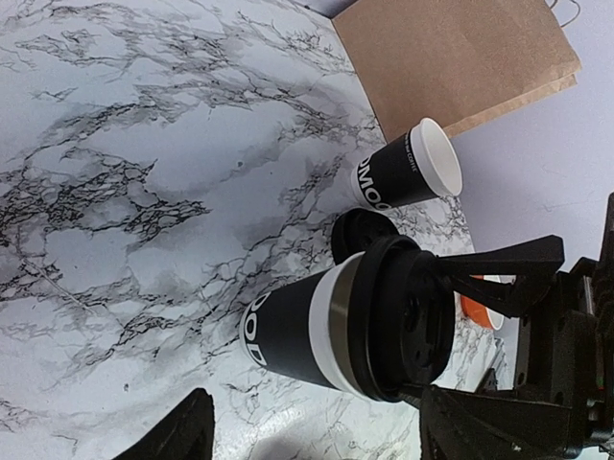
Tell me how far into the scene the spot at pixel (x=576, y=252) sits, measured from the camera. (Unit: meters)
0.529 meters
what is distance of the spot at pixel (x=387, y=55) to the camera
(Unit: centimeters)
43.2 centimeters
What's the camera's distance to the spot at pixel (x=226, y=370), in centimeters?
22.0 centimeters
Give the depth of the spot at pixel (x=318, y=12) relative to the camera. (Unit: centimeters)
48.5 centimeters
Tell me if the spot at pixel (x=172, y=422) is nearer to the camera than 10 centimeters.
Yes
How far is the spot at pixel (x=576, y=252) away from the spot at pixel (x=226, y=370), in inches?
27.4 inches
